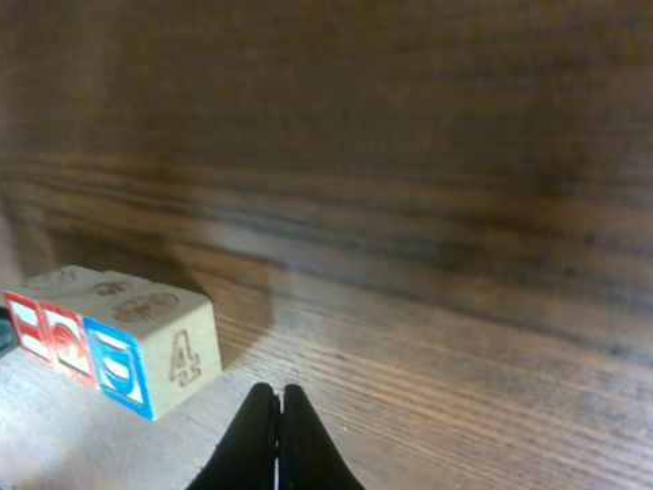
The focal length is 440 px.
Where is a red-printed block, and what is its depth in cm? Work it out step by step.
Location: (26, 317)
Opposite edges: (19, 296), (42, 361)
Size in the image = sqrt((42 - 19)**2 + (361 - 296)**2) = 69 px
Real size ~ 2.7 cm
Depth = focal length * real size / size in the image = 440 * 2.7 / 69 = 17.2 cm
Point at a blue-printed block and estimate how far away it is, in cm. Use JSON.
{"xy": [123, 385], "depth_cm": 13.4}
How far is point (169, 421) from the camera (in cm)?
19.0
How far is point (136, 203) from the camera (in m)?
0.156
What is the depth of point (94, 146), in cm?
16.2
